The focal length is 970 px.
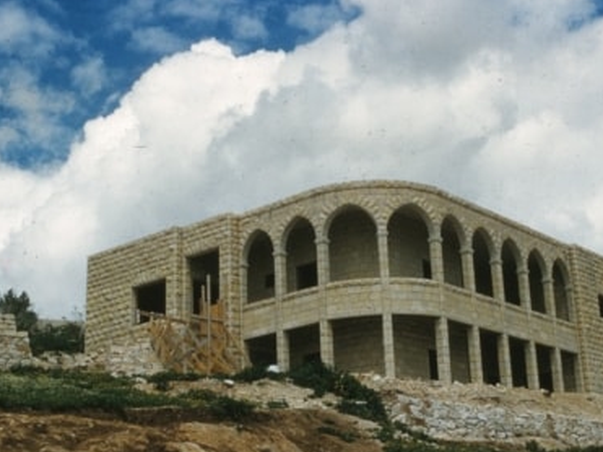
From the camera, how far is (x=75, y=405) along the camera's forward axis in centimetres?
1834

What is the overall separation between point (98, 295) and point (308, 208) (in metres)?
10.0

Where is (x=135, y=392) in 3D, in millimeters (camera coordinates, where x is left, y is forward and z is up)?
(3696, 21887, -3728)

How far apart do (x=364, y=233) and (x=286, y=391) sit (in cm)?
1164

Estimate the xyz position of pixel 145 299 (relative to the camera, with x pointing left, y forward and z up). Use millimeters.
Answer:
(6256, 39433, -2982)

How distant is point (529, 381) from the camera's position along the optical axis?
36.6 m

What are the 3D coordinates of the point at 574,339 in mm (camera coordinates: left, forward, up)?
(-11524, 40190, -4772)

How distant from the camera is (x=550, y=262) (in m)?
39.8

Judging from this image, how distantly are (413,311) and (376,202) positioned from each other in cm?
407

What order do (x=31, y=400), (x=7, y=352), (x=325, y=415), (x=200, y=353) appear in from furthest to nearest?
(x=200, y=353), (x=7, y=352), (x=325, y=415), (x=31, y=400)

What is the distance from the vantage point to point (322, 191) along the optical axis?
113 ft

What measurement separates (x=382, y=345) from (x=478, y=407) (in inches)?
332

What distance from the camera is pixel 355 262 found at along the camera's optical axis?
3627 centimetres

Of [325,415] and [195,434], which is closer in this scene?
[195,434]

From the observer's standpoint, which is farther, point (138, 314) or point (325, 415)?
point (138, 314)

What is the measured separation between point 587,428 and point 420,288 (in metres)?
8.50

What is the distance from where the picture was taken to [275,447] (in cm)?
1907

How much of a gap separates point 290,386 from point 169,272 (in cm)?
1209

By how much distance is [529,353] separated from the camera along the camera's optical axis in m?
37.3

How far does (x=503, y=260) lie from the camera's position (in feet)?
133

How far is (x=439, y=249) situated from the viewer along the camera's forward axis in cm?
3424

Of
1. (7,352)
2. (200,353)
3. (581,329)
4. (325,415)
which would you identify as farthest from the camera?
(581,329)

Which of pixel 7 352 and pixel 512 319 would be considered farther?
pixel 512 319
